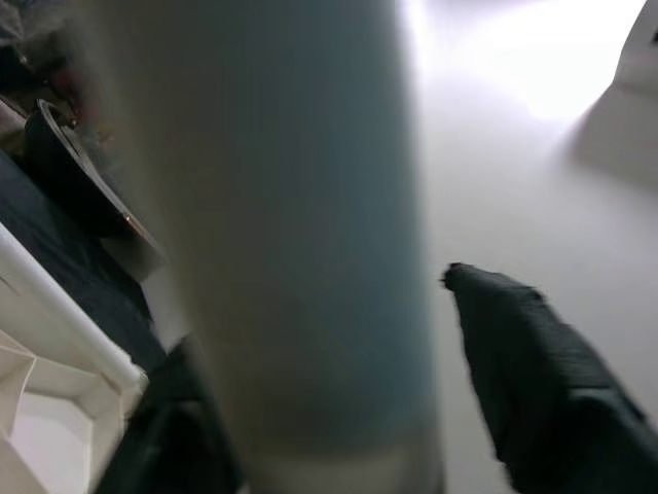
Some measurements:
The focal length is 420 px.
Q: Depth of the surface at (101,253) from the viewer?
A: About 33.6 inches
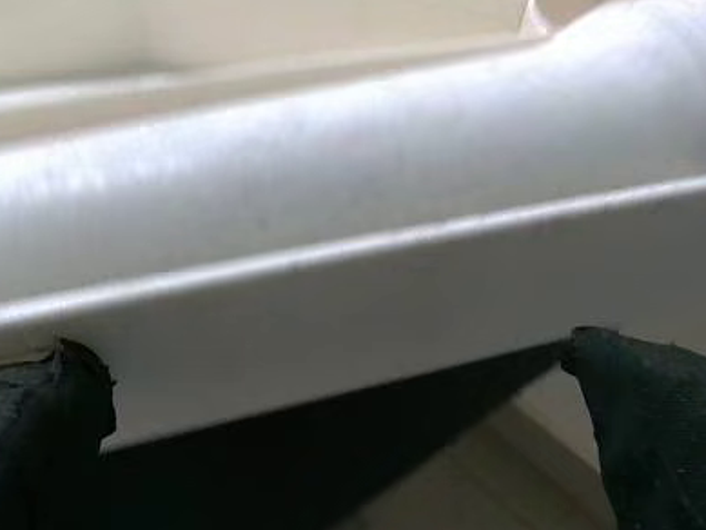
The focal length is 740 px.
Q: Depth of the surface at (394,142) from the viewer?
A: About 4.4 inches
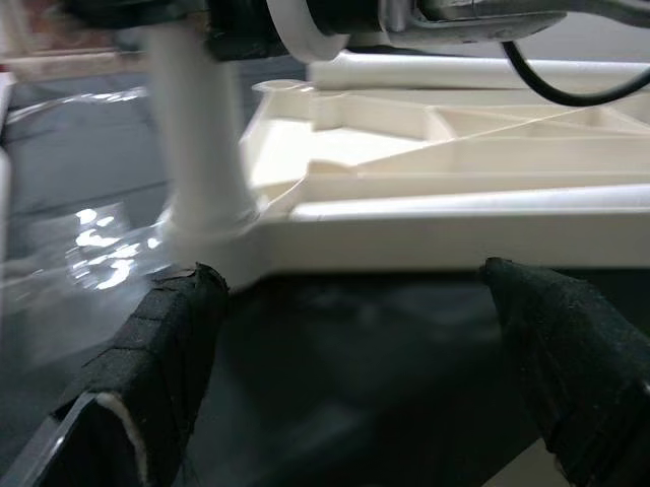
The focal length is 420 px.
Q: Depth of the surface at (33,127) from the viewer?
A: About 18.1 inches
